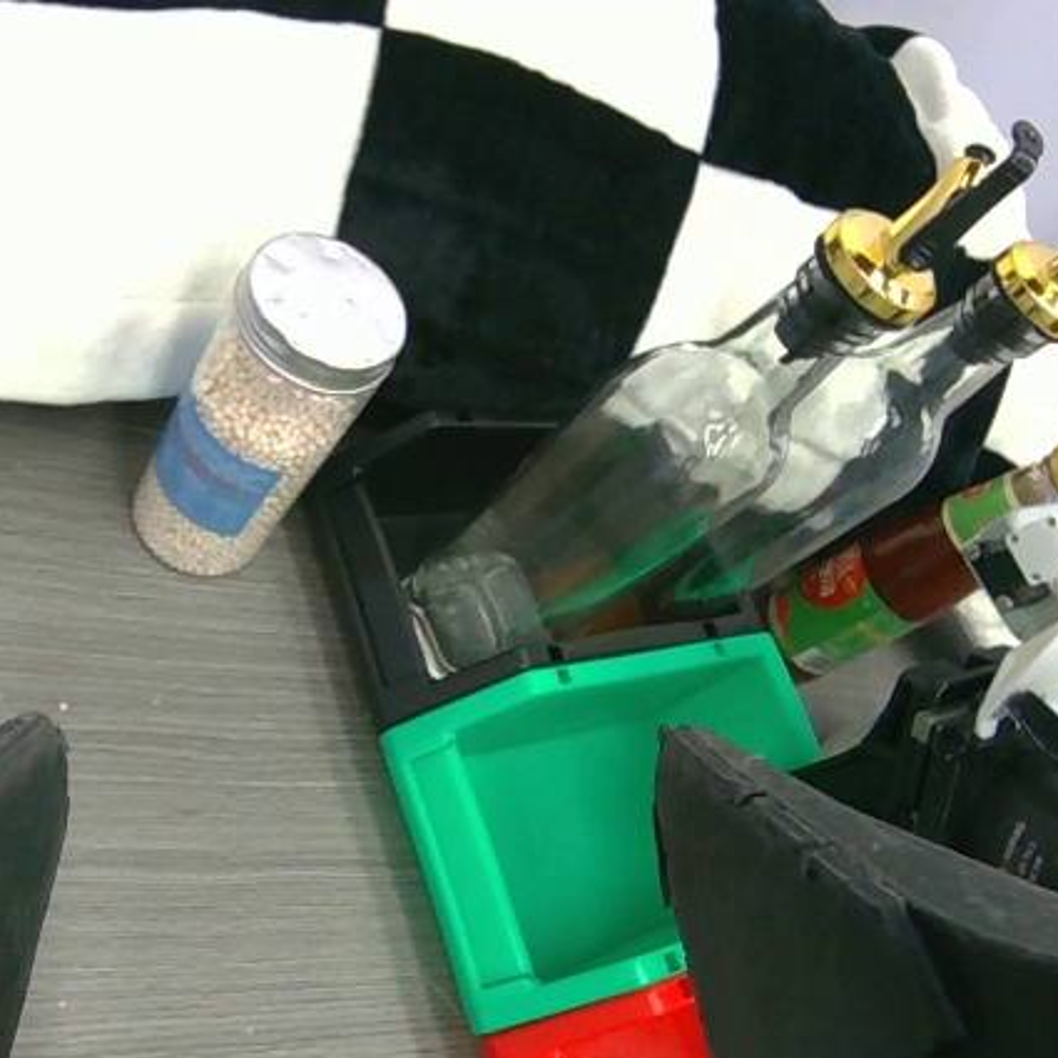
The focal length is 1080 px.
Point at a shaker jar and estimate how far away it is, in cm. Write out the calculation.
Pixel: (307, 342)
Edge pixels: (195, 373), (335, 444)
Span in the image = sqrt((335 - 195)^2 + (444 - 373)^2) = 157 px
Actual span: about 5.4 cm
Depth = focal length * actual span / span in the image = 1080 * 5.4 / 157 = 37.1 cm
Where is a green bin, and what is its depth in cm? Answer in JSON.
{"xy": [526, 760], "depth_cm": 49.1}
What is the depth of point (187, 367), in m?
0.416
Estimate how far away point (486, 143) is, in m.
0.404
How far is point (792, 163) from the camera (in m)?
0.458
